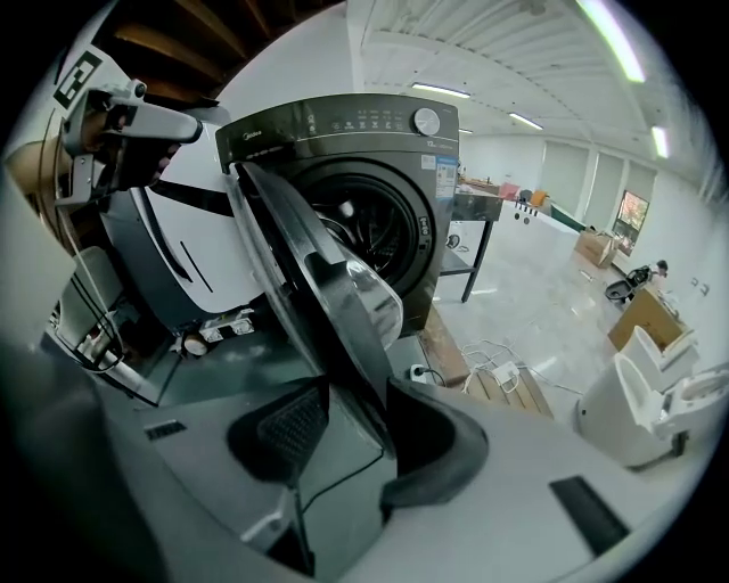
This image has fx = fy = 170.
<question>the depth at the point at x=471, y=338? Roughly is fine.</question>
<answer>I'd estimate 1.07m.</answer>
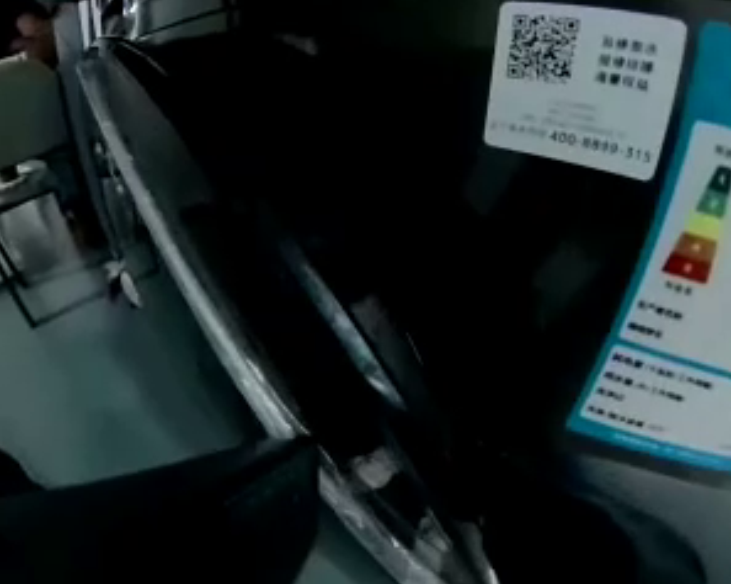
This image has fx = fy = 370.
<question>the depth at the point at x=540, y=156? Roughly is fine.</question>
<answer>I'd estimate 0.07m.</answer>
